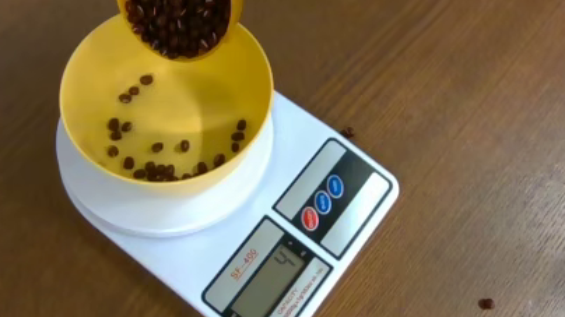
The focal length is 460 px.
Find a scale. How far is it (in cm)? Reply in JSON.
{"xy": [292, 263], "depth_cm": 29.1}
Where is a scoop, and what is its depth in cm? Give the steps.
Position in the image: (179, 2)
Edges: (120, 10), (241, 10)
Size in pixels = 241 - 120 = 121 px
Real size: about 5.9 cm
Distance from the camera = focal length * real size / size in pixels = 460 * 5.9 / 121 = 22.4 cm
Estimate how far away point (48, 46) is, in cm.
36.6
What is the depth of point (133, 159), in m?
0.285
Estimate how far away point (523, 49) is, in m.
0.372
